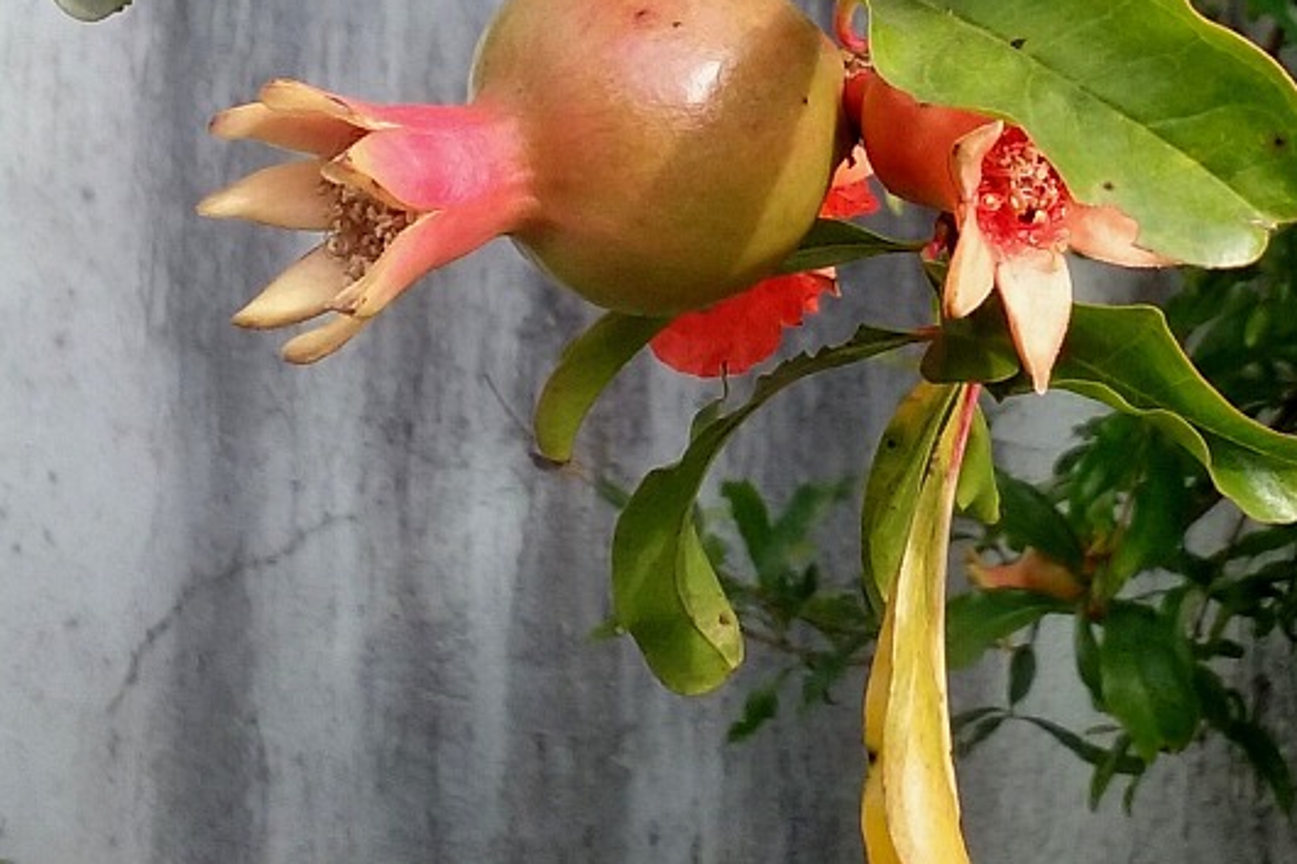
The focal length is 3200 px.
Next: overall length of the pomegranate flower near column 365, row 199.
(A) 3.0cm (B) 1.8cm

A

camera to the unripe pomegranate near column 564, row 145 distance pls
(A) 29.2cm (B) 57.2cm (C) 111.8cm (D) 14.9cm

A

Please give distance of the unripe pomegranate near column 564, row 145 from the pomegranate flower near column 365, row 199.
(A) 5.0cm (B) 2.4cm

B

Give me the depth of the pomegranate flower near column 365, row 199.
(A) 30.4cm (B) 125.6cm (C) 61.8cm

A

